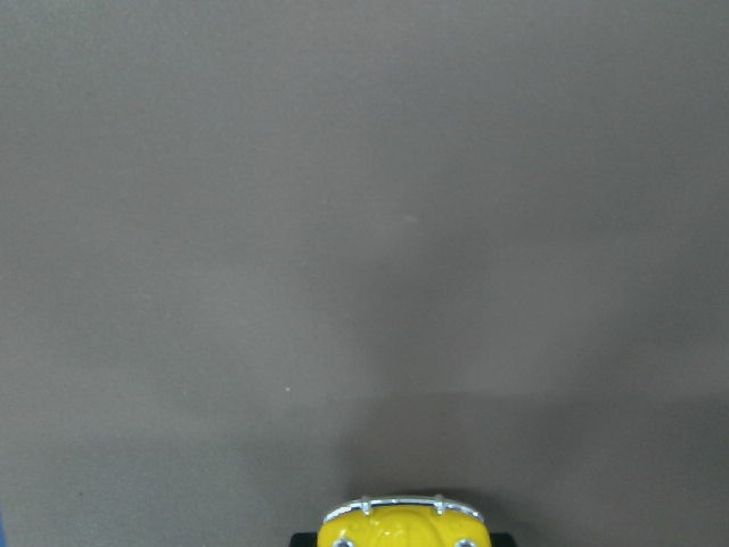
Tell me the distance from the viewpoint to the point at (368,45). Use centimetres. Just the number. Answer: 14.4
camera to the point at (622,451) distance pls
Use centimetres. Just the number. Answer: 16.5
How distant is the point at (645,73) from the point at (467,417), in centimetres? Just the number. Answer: 11.1
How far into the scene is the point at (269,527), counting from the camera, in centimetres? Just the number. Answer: 16.8
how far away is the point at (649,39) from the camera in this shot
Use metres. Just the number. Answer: 0.144
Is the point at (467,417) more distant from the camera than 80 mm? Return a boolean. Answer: True
